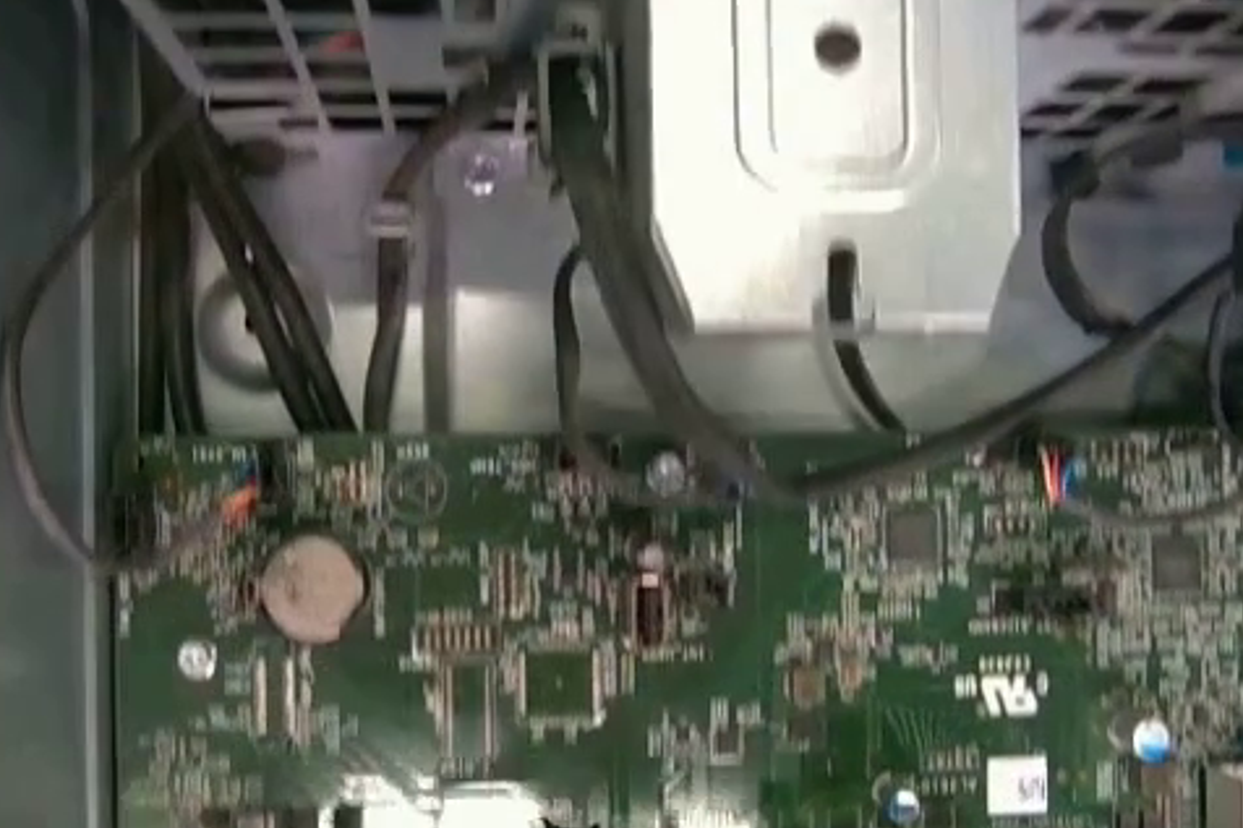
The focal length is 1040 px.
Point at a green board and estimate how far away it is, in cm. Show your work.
Pixel: (933, 659)
Opposite edges: (119, 749), (1213, 769)
Span in the image = √((1213 − 119)² + (769 − 749)²) = 1094 px
True span ≈ 23.1 cm
Distance from the camera = focal length × true span ÷ span in the image = 1040 × 23.1 ÷ 1094 = 22.0 cm
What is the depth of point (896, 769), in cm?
21.8
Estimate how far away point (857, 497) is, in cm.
21.7
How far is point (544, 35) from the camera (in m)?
0.17
